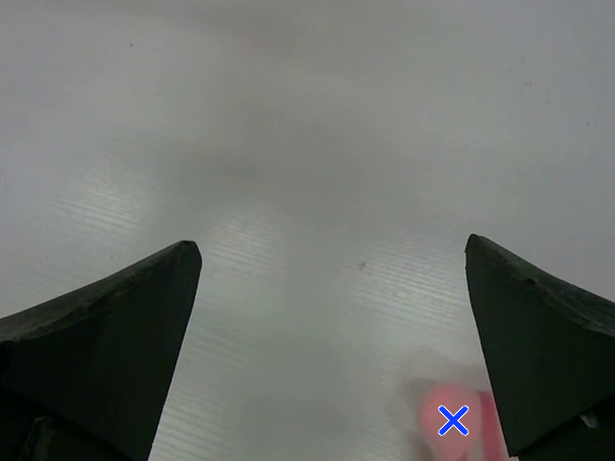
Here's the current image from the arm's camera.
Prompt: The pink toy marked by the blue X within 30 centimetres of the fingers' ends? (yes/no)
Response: Yes

